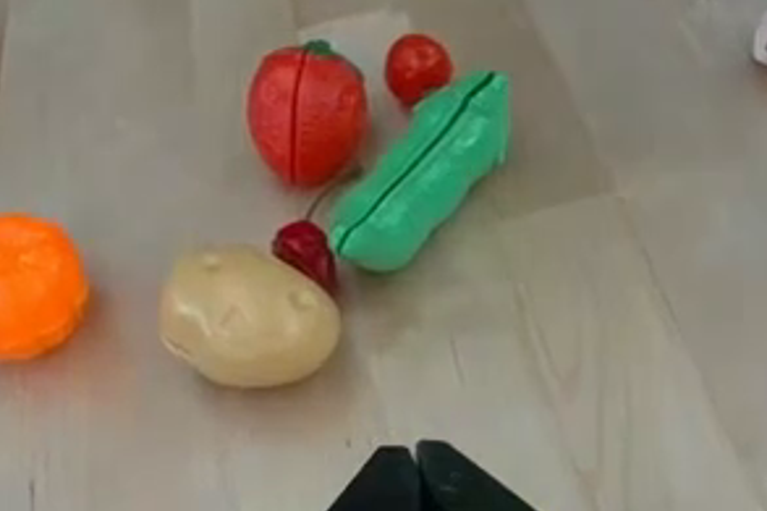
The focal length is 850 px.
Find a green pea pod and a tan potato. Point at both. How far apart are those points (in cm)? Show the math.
Green pea pod: pixel (404, 200), depth ≈ 26.6 cm
Tan potato: pixel (252, 321), depth ≈ 24.6 cm
Difference in the image plane ≈ 5.9 cm
Depth difference = 26.6 − 24.6 = 2.0 cm
Straight-line distance = √(difference in the image plane² + depth difference²) = √(5.9² + 2.0²) = 6.2 cm
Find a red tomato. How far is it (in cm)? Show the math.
Location: (420, 61)
Opposite edges: (389, 83), (444, 48)
Size in the image = √((444 − 389)² + (83 − 48)²) = 65 px
Real size ≈ 2.4 cm
Depth = focal length × real size / size in the image = 850 × 2.4 / 65 = 31.4 cm
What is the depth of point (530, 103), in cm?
31.4
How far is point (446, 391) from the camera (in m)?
0.26
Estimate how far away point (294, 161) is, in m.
0.30
